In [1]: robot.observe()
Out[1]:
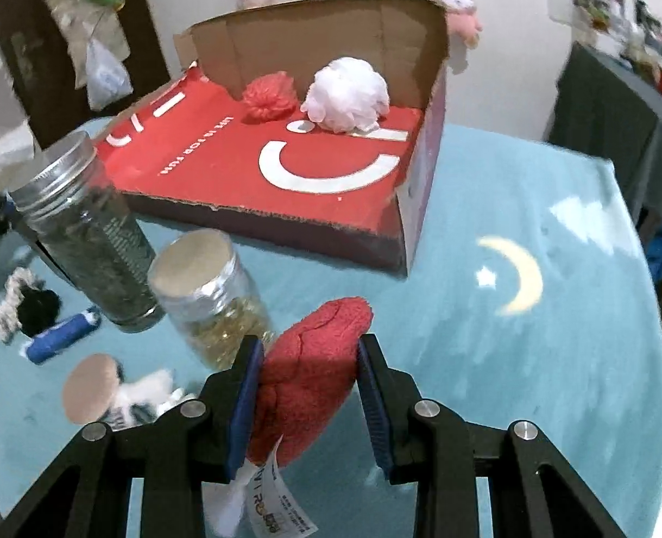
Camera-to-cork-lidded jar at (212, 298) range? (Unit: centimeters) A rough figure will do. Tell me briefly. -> Looks like 12 centimeters.
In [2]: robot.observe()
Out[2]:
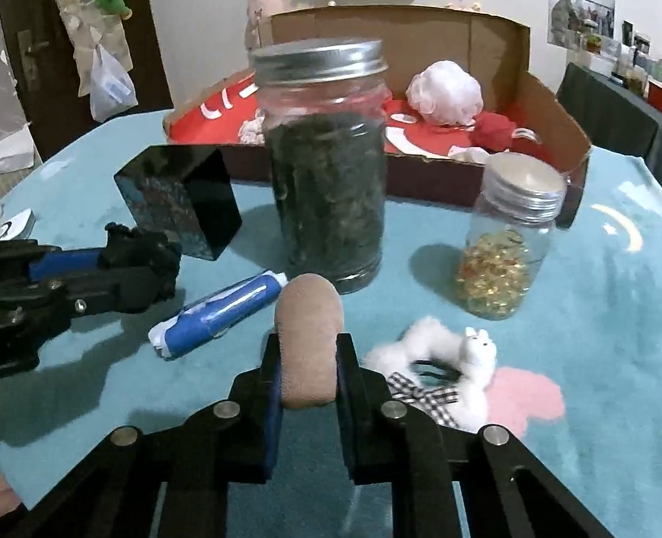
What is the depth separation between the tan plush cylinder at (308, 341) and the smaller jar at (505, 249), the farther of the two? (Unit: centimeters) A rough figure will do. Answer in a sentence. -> That's about 4 centimeters.
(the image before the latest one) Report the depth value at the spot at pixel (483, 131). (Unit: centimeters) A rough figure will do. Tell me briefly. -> 33 centimeters or so.
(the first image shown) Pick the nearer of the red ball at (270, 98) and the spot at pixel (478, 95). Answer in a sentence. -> I'd say the red ball at (270, 98).
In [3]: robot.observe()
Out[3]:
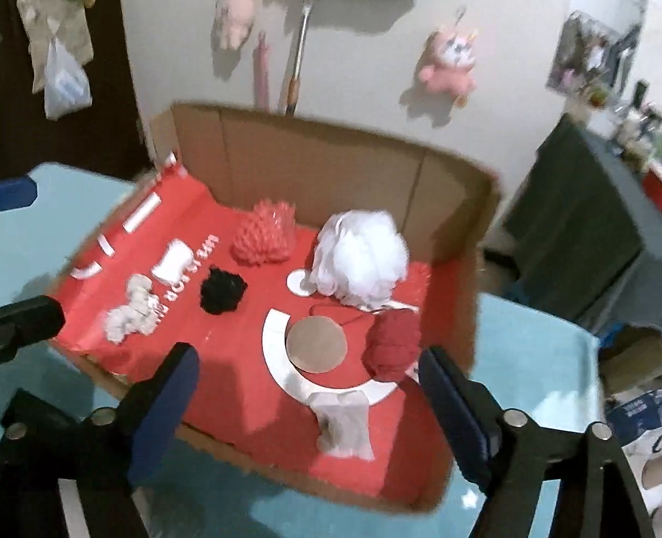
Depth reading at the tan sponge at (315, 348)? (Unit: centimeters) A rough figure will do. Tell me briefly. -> Estimated at 28 centimeters.
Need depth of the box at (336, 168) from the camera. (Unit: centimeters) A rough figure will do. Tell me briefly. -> About 32 centimeters.
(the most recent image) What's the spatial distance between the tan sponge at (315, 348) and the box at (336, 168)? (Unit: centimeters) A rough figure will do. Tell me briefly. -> Around 17 centimeters, point to point.
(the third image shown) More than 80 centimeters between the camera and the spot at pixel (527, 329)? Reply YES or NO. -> NO
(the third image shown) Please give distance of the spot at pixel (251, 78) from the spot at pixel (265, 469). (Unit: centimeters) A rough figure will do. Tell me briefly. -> roughly 131 centimeters
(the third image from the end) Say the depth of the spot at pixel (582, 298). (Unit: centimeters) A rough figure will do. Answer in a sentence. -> Its depth is about 18 centimeters.
